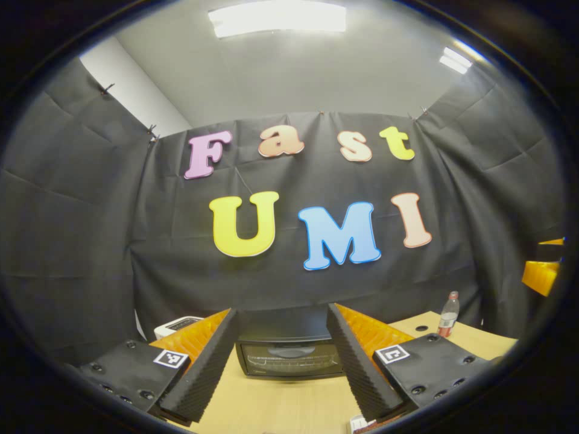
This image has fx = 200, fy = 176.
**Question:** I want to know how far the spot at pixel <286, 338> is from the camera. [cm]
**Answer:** 41.4 centimetres.

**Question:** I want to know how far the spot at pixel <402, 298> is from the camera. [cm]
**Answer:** 74.6 centimetres.

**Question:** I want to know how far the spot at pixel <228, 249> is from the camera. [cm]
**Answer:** 84.5 centimetres.

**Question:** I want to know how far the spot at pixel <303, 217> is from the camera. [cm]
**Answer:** 90.7 centimetres.

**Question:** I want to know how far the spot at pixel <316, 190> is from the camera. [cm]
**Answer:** 96.4 centimetres.

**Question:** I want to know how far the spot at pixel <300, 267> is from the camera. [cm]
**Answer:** 83.1 centimetres.

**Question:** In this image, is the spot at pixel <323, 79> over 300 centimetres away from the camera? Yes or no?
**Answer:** No.

